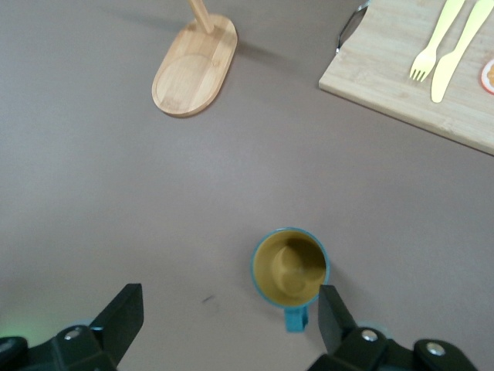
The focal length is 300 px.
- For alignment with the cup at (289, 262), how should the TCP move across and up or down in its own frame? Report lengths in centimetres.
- 6.3 centimetres right / 5.7 centimetres down
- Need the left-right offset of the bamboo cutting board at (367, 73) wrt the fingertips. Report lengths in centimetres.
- 18.5 centimetres right
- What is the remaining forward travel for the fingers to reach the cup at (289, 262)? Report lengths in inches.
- 9.1 inches
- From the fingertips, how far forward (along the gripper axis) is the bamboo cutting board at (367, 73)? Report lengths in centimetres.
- 29.6 centimetres
